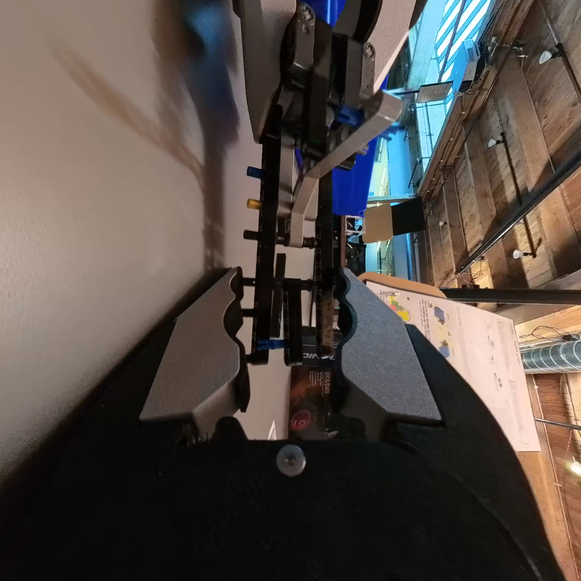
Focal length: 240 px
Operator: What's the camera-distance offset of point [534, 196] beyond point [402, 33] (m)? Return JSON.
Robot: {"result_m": 2.823}
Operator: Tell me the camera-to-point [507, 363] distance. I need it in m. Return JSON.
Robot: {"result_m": 0.544}
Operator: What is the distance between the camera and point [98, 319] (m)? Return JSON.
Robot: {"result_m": 0.070}
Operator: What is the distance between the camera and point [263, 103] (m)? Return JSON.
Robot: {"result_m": 0.115}
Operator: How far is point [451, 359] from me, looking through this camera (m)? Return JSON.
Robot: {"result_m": 0.482}
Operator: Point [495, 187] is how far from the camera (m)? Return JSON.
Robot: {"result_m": 4.444}
